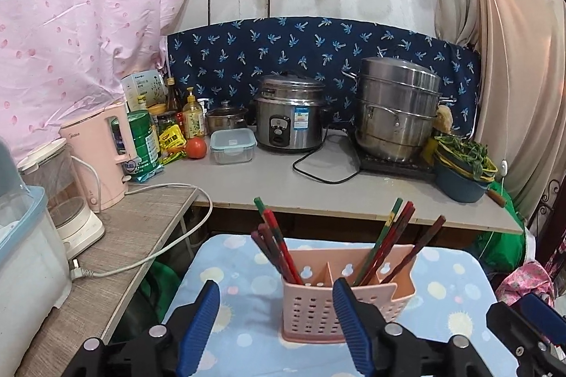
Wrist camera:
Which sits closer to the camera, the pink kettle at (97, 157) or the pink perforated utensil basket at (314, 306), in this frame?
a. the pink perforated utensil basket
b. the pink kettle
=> a. the pink perforated utensil basket
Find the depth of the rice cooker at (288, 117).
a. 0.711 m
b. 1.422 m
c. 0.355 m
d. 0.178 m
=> a. 0.711 m
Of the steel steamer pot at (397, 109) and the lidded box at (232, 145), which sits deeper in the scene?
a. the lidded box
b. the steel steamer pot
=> a. the lidded box
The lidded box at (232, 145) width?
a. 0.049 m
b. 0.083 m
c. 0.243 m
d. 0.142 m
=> d. 0.142 m
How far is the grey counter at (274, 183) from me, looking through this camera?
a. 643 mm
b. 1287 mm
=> a. 643 mm
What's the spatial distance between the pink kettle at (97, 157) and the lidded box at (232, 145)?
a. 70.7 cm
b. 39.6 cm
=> b. 39.6 cm
